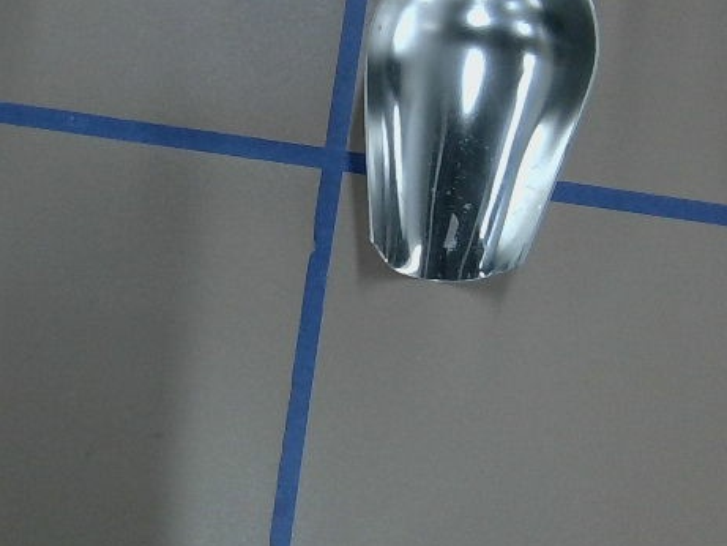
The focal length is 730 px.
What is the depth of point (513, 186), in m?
0.313
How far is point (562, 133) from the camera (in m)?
0.310
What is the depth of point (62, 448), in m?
0.336
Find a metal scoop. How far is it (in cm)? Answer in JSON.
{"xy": [484, 38], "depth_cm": 30.4}
